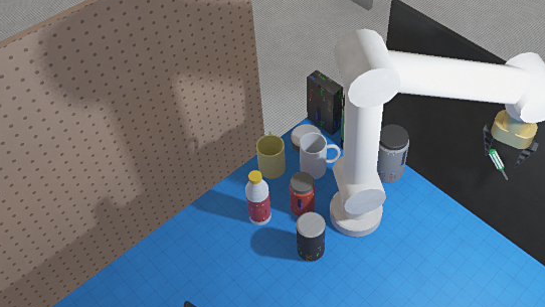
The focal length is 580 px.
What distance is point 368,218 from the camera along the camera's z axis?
4.685ft

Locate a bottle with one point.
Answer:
(257, 199)

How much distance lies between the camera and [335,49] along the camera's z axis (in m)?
1.087

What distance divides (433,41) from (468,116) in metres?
0.252

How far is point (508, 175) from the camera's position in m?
1.709

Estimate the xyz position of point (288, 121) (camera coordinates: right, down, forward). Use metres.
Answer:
(0.075, -0.153, 2.778)

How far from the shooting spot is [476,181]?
1.845 m

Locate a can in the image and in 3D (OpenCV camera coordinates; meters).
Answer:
(311, 237), at (0.087, 0.185, 1.313)

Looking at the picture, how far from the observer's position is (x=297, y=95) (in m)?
2.879

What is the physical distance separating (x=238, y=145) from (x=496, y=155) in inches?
38.63

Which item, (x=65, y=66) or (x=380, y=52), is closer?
(x=380, y=52)

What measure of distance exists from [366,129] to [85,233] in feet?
3.393

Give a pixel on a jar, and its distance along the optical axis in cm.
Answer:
(392, 153), 142.6 cm

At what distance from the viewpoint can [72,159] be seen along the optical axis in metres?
1.603

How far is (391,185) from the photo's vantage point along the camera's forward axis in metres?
1.525

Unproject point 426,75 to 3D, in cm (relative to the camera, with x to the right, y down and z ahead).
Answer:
(28.8, -14.4, 106.3)

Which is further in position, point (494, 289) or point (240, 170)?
point (240, 170)

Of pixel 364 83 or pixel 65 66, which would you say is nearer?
pixel 364 83

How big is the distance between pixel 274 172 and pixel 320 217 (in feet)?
0.814

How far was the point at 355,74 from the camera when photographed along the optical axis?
3.328 ft
